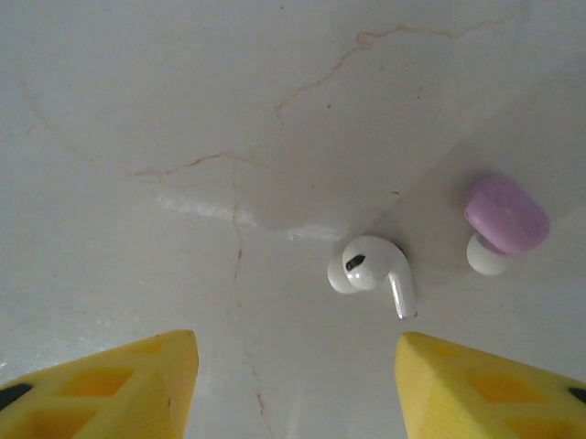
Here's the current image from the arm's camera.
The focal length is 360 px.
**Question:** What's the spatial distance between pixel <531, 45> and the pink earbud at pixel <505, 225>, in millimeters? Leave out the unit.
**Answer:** 42

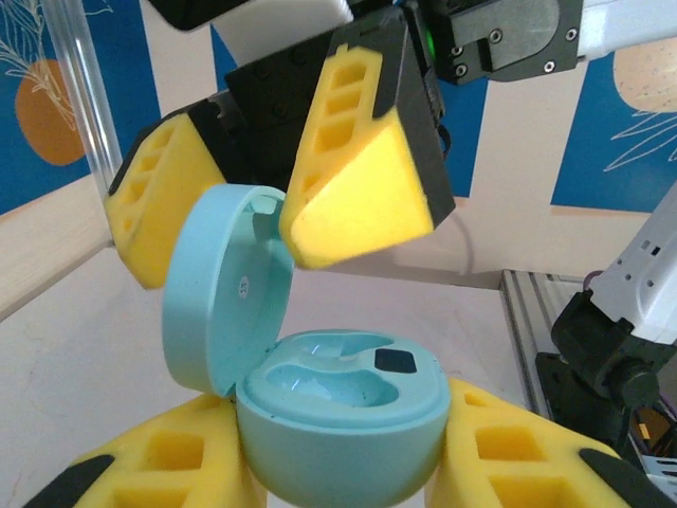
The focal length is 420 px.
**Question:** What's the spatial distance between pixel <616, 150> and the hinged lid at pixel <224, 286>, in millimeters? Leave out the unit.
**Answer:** 688

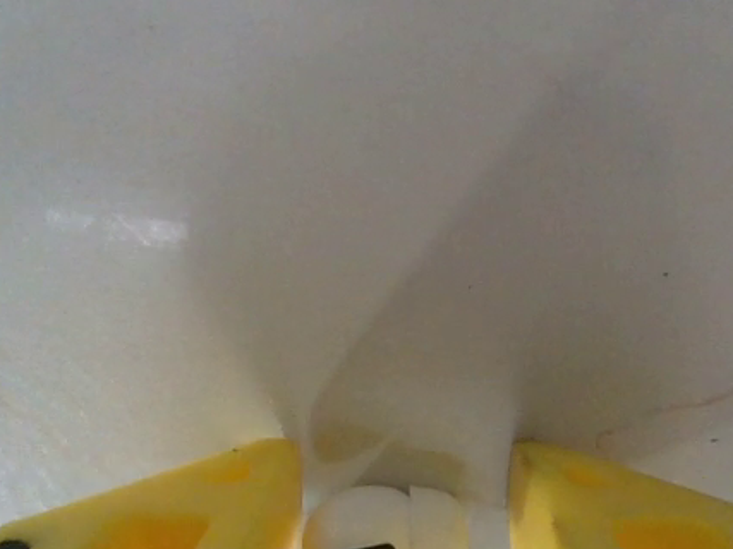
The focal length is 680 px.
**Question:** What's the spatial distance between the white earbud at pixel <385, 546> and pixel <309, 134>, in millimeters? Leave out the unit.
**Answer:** 52

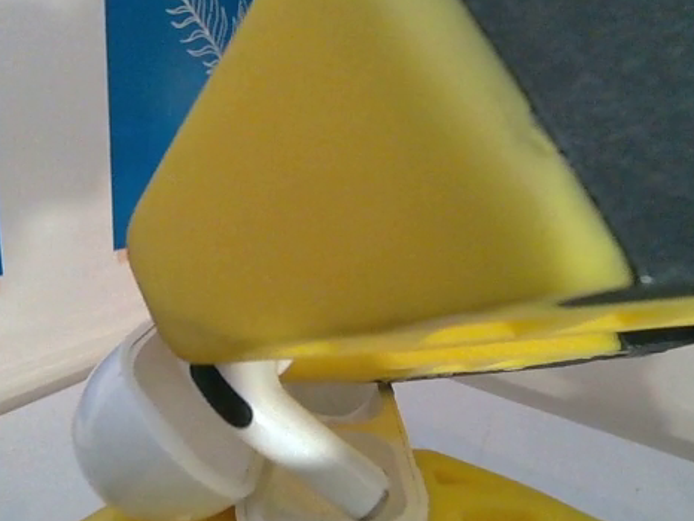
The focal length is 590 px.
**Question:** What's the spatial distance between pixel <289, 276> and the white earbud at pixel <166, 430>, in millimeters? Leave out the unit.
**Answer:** 22

